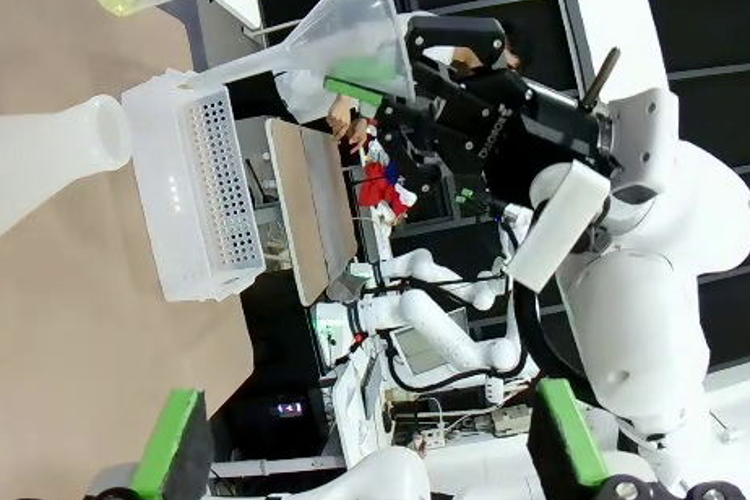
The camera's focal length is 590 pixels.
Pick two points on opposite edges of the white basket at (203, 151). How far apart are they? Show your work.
True size ≈ 28.3 cm
Opposite edges: (168, 72), (217, 299)
Size in pixels = sqrt((217 - 168)^2 + (299 - 72)^2) = 232 px
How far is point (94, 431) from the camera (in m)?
0.493
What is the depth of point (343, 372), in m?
1.942
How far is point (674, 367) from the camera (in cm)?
40.7
